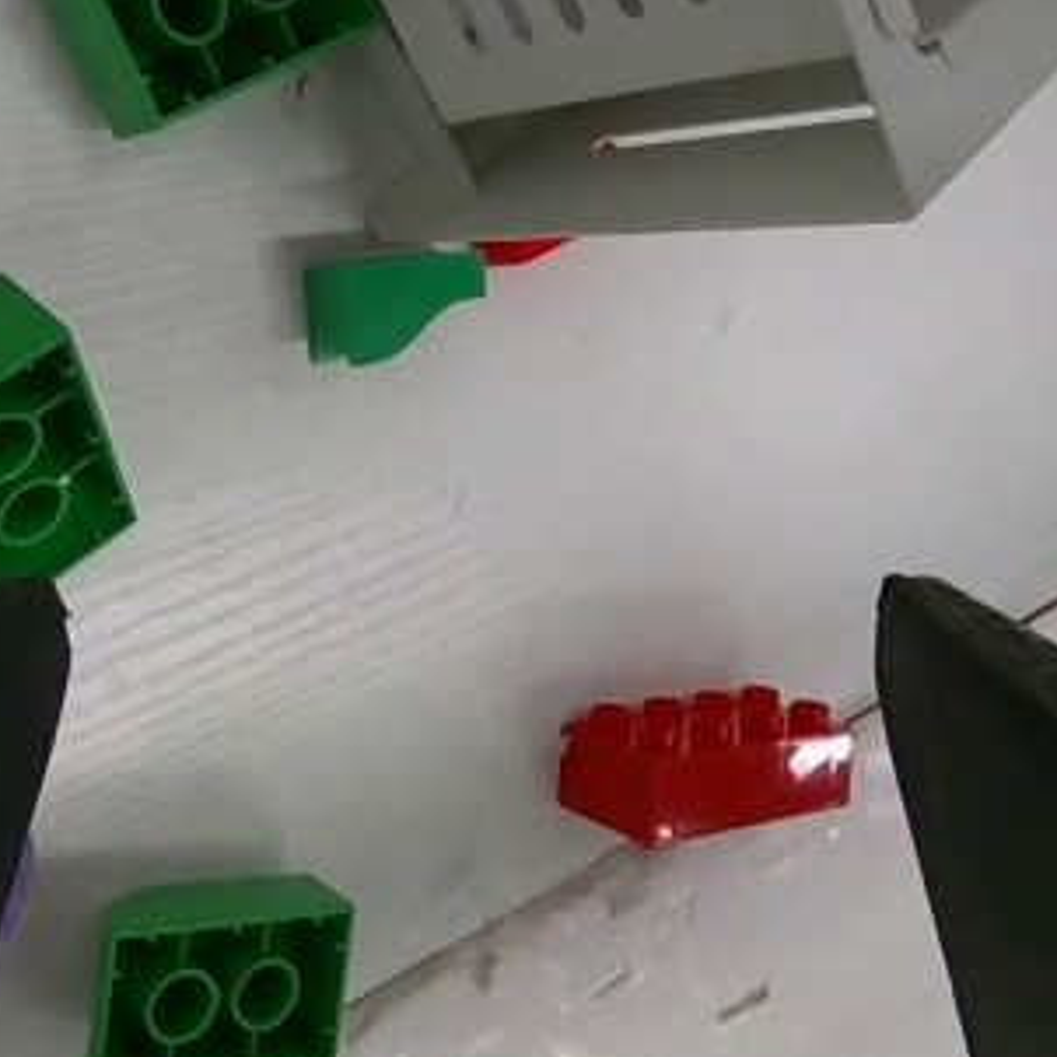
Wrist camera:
I'm curious how long the red lego at [719, 761] is. (Unit: meters) Tell me briefly.
=> Somewhere around 0.071 metres.
The red lego at [719, 761] width in meters? Tell me briefly.
=> roughly 0.031 metres
How far back from the lens is the red lego at [719, 761] in meters? Answer in a sentence.
=> I'd say 0.300 metres.
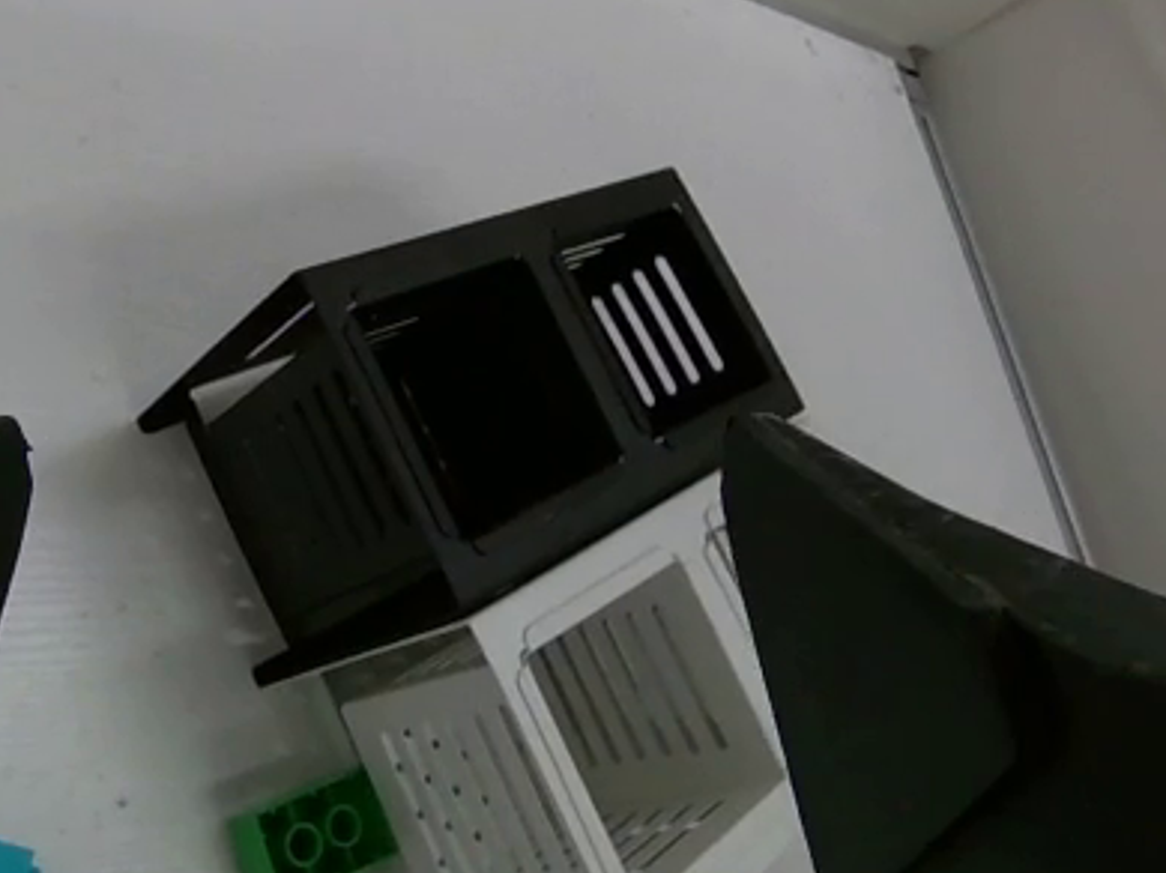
I'm curious how long the black bin is. (Unit: meters) Tell me briefly.
=> Somewhere around 0.208 metres.
The black bin width in meters? Tell me briefly.
=> roughly 0.107 metres
How far back from the lens is the black bin in meters? Answer in a sentence.
=> I'd say 0.424 metres.
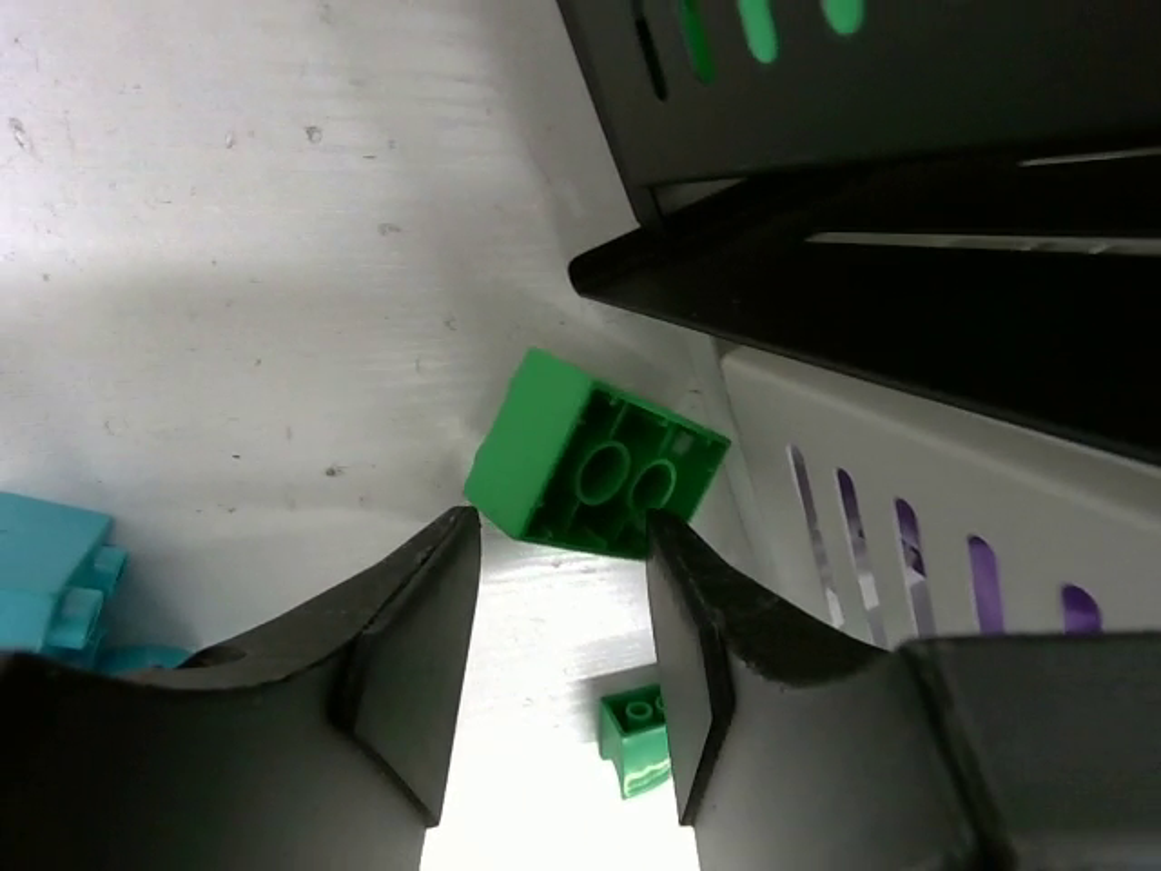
The green lego at [577, 454] width in meters? Tell me briefly.
=> roughly 0.045 metres
How far back from the lens is the green lego at [577, 454] in meters? Answer in a sentence.
=> I'd say 0.132 metres.
